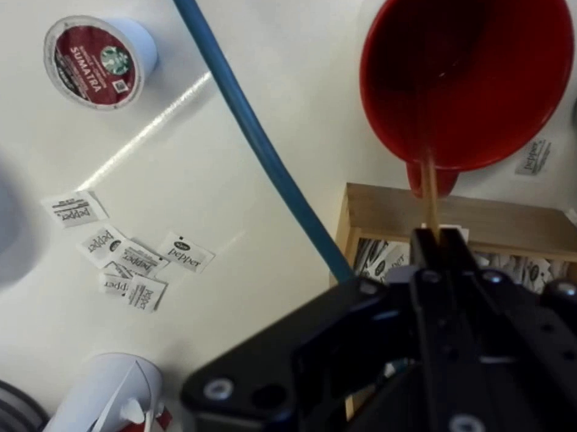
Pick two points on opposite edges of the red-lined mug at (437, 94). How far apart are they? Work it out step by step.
Actual span ≈ 8.9 cm
Opposite edges: (360, 94), (563, 94)
Span in pixels = 563 - 360 = 203 px
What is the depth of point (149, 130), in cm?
30.3
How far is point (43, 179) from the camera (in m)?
0.316
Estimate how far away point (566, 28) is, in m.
0.179
